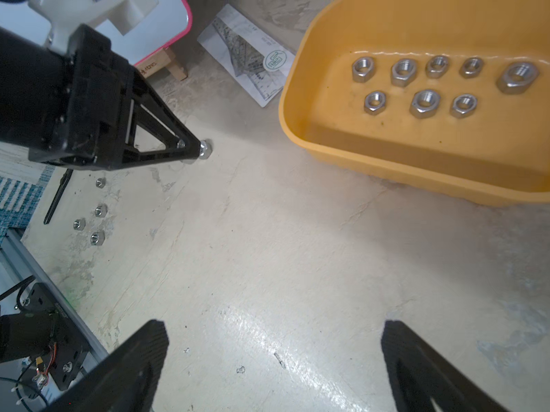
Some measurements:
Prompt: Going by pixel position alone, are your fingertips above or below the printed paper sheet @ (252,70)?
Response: The fingertips appear below the printed paper sheet @ (252,70) in the frame.

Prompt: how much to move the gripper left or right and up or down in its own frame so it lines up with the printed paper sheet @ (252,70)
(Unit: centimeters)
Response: The gripper should go 3.6cm left and 10.0cm up.

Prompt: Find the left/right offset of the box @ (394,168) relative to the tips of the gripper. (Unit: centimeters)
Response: Just about 9.5cm right.

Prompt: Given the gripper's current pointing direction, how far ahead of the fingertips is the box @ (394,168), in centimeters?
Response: The box @ (394,168) is 11.6cm ahead.

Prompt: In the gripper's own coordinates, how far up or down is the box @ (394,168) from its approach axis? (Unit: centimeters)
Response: The gripper should go 2.9cm up.

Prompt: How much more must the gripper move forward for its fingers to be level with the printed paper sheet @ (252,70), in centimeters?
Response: Estimated 33.7cm.

